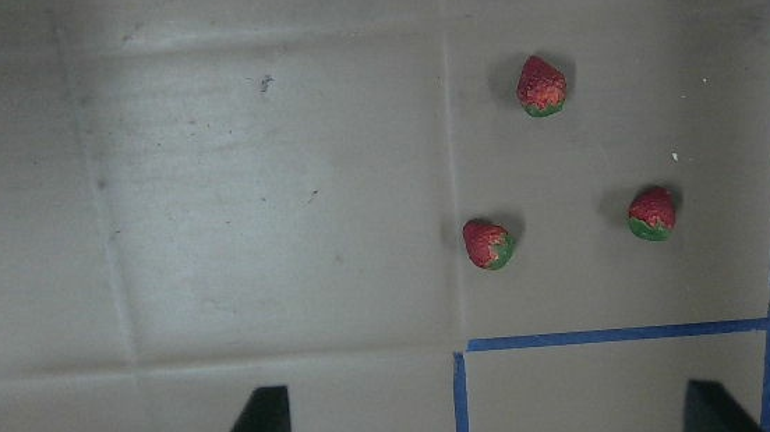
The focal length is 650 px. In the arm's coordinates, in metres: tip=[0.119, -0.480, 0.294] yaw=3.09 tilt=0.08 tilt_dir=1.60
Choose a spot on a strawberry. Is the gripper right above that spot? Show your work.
Strawberry: at (541, 82)
Spot straight below the gripper: (452, 172)
Offset right in the picture ≈ 0.057 m
Offset up in the picture ≈ 0.061 m
Picture right, in the arm's axes = (cos(yaw), sin(yaw)) = (cos(3.09), sin(3.09)) = (-0.999, 0.052)
Picture up, in the arm's axes = (-sin(yaw), cos(yaw)) = (-0.052, -0.999)
Move = offset right × picture right + offset up × picture up = 0.057 × (-0.999, 0.052) + 0.061 × (-0.052, -0.999) = (-0.060, -0.058) m
New position = tip + move = (0.119, -0.480) + (-0.060, -0.058) = (0.059, -0.538) m
Distance to move = √((-0.060)² + (-0.058)²) = 0.083 m
Lined up (within 0.02 m)? 0.083 ≥ 0.02, so no
